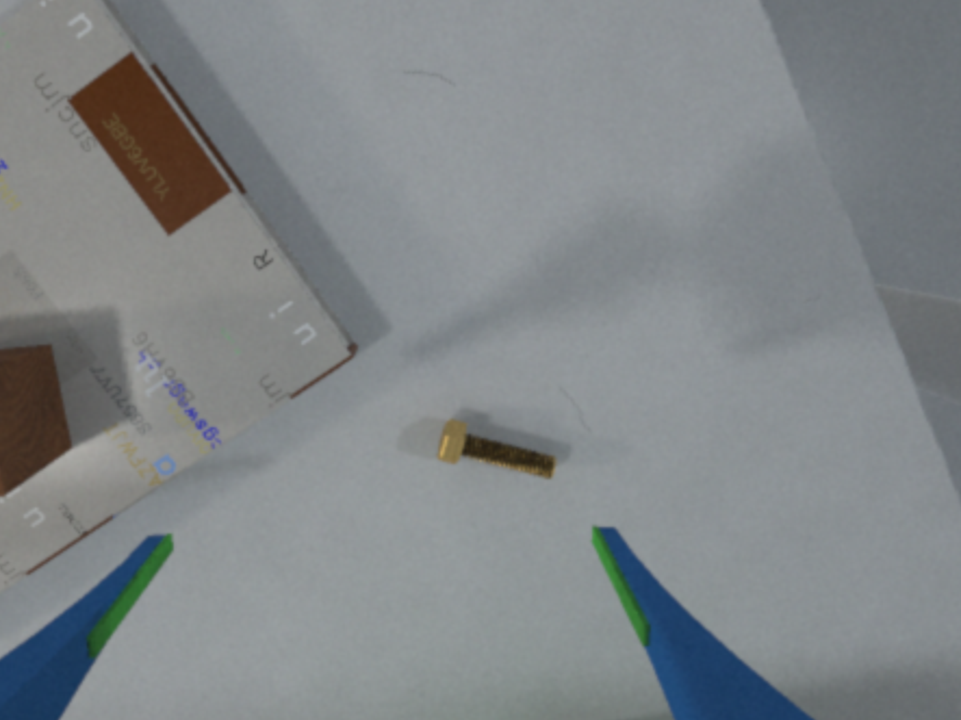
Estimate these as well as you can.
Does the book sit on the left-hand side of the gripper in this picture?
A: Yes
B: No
A
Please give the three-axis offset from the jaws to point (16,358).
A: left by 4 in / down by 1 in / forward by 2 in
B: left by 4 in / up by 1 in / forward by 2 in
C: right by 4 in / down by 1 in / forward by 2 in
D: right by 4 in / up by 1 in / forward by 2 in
B
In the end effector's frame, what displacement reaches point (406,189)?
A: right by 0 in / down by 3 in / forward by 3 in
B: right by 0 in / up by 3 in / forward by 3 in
B
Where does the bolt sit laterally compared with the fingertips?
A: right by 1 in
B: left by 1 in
A
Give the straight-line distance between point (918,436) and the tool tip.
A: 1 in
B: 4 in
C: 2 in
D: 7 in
D
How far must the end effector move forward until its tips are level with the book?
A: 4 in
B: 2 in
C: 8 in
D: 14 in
B
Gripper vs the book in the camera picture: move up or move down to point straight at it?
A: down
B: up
B
